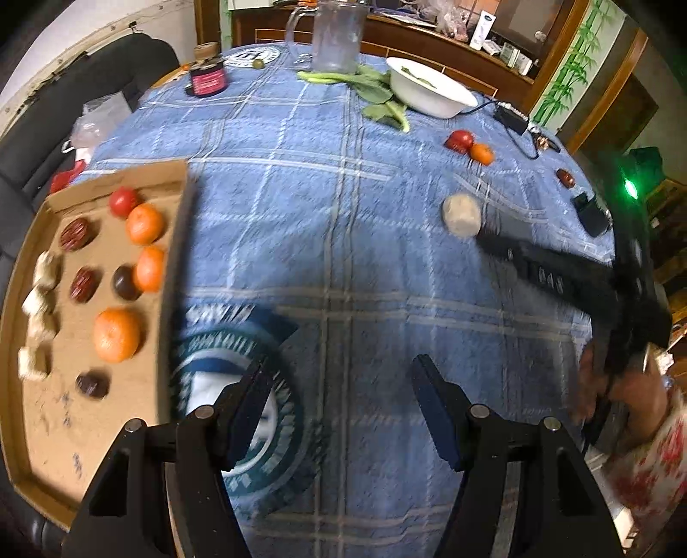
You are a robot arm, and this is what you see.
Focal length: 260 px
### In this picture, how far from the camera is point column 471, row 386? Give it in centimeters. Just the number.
17.1

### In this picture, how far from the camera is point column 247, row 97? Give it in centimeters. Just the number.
28.3

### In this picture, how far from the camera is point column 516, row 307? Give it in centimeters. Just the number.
20.5

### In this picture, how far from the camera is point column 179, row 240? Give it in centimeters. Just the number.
16.6

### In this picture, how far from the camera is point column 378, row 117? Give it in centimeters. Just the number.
27.8

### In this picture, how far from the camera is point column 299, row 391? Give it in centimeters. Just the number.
15.5

